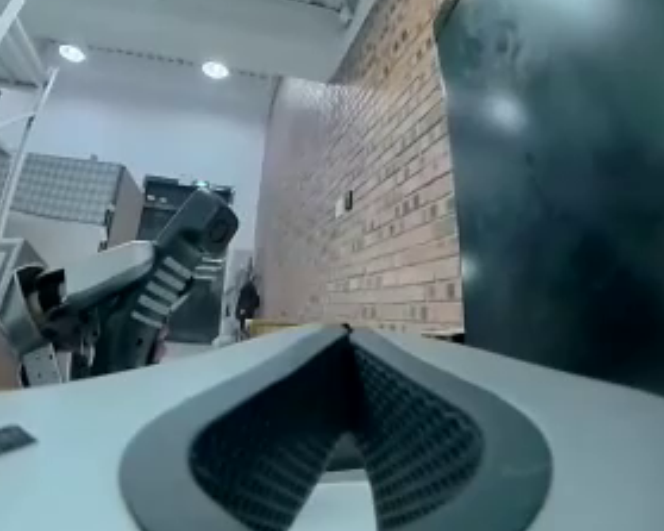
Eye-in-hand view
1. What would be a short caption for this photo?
Gripper's view of a workspace beside a brick wall
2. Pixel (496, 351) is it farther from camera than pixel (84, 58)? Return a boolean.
False
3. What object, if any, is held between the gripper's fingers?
Nothing
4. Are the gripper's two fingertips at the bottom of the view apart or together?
Together at the tips
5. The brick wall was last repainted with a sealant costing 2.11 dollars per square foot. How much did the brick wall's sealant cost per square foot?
2.11 dollars
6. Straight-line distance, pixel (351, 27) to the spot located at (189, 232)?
My estimate is 2.17 meters.
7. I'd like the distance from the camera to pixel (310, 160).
Somewhere near 2.70 meters.
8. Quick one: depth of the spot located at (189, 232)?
0.28 meters.
